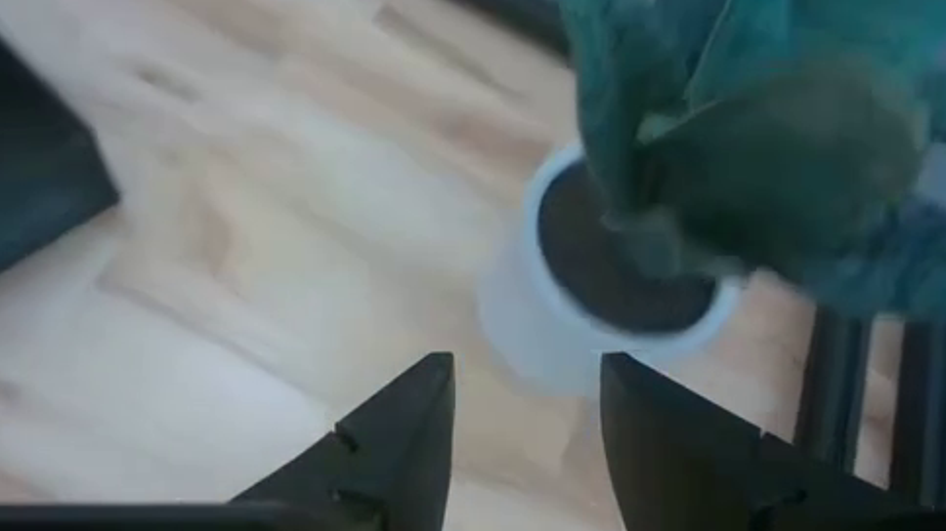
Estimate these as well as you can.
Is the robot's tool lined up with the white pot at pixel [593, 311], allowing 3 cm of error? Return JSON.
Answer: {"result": false}
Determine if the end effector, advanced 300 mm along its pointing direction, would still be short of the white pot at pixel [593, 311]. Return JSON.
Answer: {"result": false}
